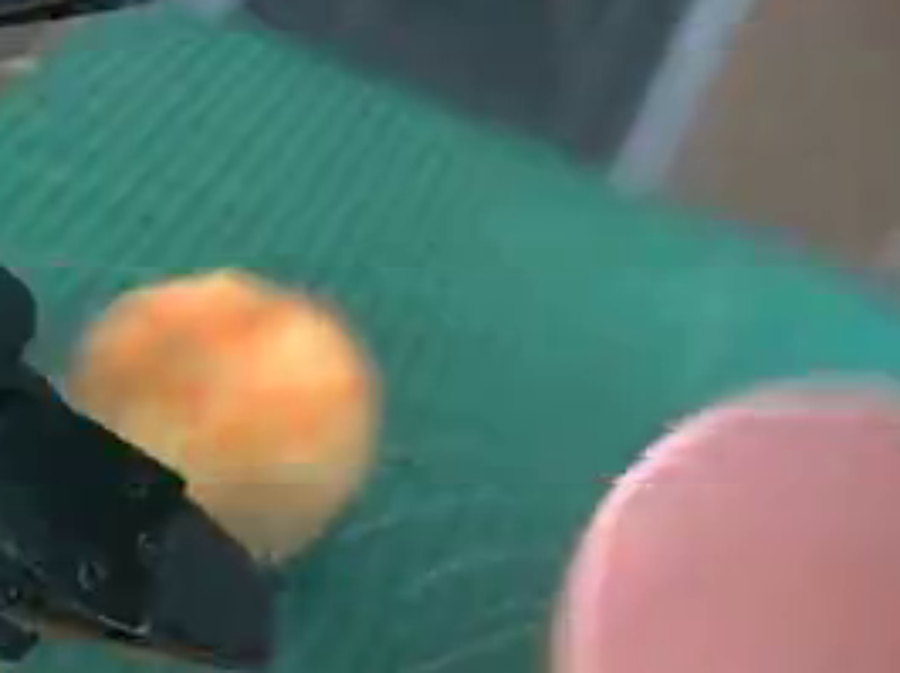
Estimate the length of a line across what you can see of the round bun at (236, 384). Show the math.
Physical size ≈ 7.7 cm
Endpoints: (126, 292), (359, 488)
Apparent size = √((359 − 126)² + (488 − 292)²) = 304 px
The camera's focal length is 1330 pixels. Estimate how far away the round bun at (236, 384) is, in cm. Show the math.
Distance from the camera = focal length × physical size ÷ apparent size = 1330 × 7.7 ÷ 304 = 33.7 cm
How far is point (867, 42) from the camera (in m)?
2.608
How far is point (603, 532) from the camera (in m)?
0.240
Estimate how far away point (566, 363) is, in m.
0.434
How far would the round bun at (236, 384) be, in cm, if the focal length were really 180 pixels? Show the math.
Distance from the camera = focal length × physical size ÷ apparent size = 180 × 7.7 ÷ 304 = 4.6 cm
